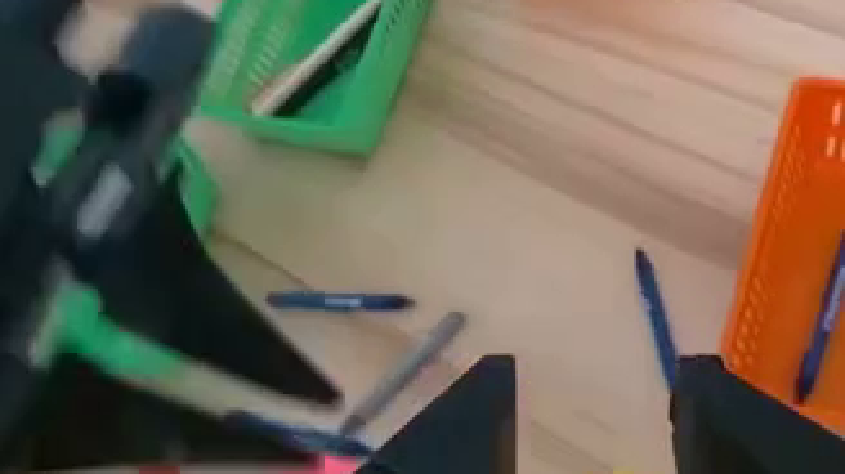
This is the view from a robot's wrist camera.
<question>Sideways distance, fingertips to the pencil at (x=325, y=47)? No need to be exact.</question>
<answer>Left: 5 inches</answer>
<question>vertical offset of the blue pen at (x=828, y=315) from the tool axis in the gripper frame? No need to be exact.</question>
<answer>Down: 4 inches</answer>
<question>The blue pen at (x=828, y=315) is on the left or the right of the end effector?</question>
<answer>Right</answer>
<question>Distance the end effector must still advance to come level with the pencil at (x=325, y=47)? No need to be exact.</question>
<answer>~17 inches</answer>
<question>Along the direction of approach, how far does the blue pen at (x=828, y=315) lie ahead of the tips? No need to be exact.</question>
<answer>~10 inches</answer>
